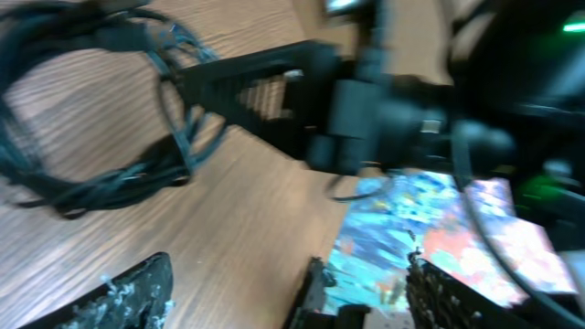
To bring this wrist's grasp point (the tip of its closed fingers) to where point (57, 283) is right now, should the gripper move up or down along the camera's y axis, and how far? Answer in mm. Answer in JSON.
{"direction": "down", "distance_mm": 79}

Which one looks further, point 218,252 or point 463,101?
point 218,252

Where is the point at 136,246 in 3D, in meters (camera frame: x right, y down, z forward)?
(-0.185, 0.096, 0.348)

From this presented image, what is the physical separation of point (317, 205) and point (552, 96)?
1.938 ft

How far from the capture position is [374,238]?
45.42 inches

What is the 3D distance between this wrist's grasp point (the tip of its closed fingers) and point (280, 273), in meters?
0.499

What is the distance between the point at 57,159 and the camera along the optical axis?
0.967 ft

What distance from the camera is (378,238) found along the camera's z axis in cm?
114.5

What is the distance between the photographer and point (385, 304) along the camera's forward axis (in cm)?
127.9

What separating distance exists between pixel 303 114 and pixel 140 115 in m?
0.294

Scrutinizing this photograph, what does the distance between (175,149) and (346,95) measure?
11.0 cm

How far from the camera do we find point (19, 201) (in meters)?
0.267

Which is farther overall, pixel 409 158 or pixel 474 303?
pixel 409 158

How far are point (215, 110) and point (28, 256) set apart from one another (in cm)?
24.5

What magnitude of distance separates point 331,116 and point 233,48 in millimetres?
467

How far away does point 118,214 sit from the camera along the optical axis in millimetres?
336

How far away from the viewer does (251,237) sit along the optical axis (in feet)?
1.683

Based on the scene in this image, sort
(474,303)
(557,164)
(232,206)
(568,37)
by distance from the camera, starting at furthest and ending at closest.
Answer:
(232,206) > (557,164) > (568,37) > (474,303)

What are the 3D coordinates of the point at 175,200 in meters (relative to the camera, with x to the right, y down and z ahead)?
(-0.159, 0.048, 0.400)

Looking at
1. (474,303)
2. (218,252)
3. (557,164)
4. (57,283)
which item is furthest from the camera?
(218,252)

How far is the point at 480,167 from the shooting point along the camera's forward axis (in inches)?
7.19

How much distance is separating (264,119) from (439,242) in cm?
105.9

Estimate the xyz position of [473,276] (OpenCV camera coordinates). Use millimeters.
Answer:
(645, 399, 1053)

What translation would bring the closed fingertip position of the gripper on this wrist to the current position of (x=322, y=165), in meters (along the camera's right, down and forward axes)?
(0.015, -0.033, 0.052)

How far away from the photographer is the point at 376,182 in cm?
101.5

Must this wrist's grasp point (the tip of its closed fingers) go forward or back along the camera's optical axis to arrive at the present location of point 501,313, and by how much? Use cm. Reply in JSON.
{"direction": "back", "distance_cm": 3.5}

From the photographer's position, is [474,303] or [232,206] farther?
[232,206]
